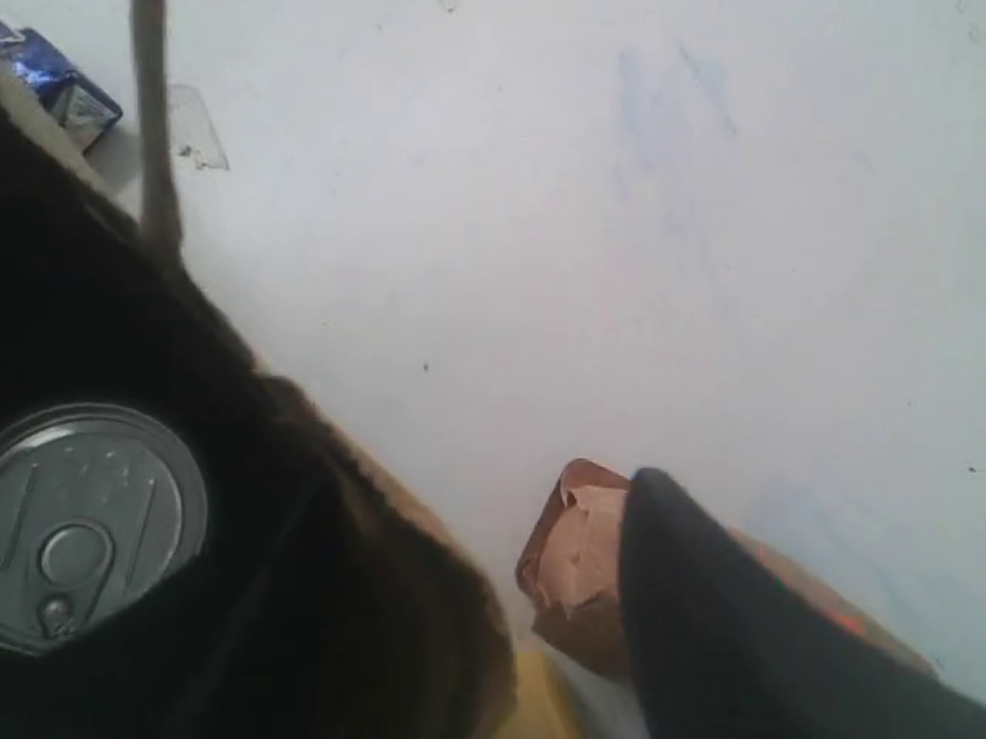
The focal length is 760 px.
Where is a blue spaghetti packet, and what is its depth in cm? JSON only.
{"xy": [70, 96], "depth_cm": 32.9}
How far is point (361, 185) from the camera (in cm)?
36.1
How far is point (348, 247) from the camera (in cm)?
35.5
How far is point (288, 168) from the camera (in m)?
0.361
